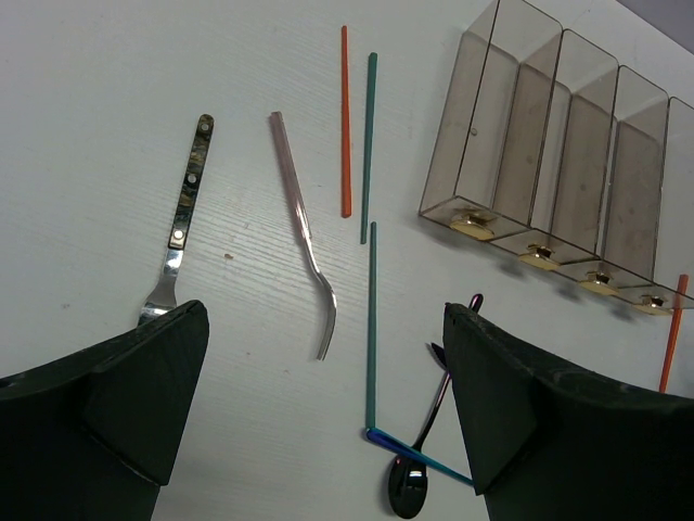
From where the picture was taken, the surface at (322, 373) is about 35.8cm away.
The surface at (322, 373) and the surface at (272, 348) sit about 4.8cm from each other.
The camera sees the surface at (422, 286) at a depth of 40.0cm.
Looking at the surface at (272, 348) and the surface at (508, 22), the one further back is the surface at (508, 22).
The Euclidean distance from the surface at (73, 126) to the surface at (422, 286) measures 31.6cm.
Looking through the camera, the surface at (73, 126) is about 31.8cm away.
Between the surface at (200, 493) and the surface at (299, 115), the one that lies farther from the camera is the surface at (299, 115).
